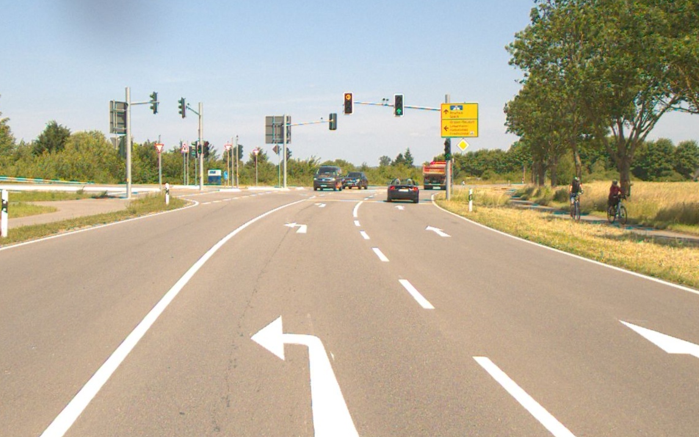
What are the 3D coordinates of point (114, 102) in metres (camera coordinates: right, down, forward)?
(-13.37, -6.25, 55.14)

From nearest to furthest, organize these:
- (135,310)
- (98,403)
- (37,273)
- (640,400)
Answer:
(98,403) → (640,400) → (135,310) → (37,273)

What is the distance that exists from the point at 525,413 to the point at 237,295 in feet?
20.1

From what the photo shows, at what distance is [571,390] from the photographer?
7.22m

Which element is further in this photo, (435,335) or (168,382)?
(435,335)

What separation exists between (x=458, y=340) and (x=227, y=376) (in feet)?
8.78

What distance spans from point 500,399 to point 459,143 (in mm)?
53611

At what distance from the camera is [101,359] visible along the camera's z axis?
7.94m

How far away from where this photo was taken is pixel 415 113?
60.1 m

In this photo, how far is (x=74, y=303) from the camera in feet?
37.5

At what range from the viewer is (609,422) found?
21.0 ft

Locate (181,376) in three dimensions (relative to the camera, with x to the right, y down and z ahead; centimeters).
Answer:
(-126, 113, 737)

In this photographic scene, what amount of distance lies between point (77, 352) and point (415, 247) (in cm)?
1305

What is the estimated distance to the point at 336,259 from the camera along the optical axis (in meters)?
17.7

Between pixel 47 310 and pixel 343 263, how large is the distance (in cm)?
711

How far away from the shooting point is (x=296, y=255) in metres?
18.3

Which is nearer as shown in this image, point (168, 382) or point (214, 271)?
point (168, 382)

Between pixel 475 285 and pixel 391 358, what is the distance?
5777 millimetres

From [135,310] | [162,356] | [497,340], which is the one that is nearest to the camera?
[162,356]

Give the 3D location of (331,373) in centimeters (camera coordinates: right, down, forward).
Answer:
(-14, 114, 769)

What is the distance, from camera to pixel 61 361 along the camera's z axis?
7846 millimetres

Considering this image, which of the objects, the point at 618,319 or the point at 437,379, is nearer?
the point at 437,379

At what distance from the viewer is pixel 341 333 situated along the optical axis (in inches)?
380
